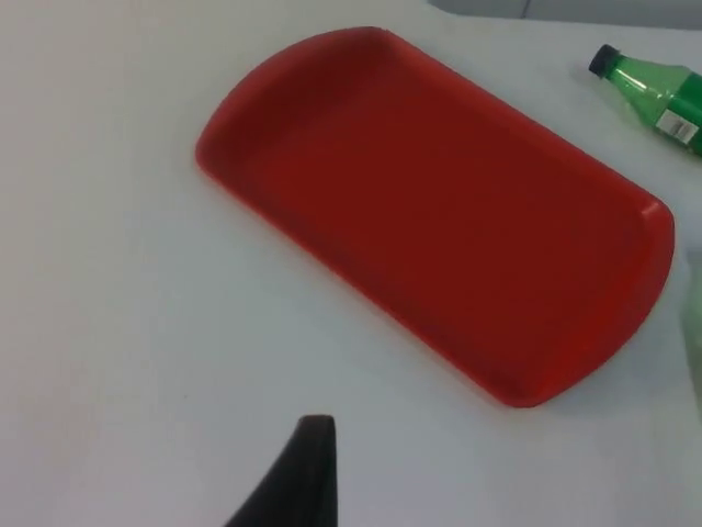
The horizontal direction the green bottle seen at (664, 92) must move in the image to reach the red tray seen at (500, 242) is left.
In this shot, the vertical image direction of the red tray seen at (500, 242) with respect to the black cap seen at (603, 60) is down.
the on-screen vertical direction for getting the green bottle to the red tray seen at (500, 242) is down
